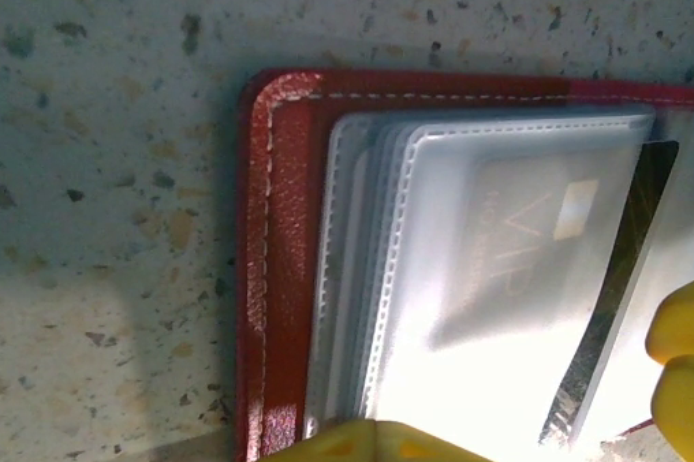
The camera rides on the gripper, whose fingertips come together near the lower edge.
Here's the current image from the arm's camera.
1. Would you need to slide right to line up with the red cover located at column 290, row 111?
no
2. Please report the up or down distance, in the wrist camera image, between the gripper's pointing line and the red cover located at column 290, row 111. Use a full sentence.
The gripper's vertical error to the red cover located at column 290, row 111, expressed in its own frame, is 0.059 metres up.
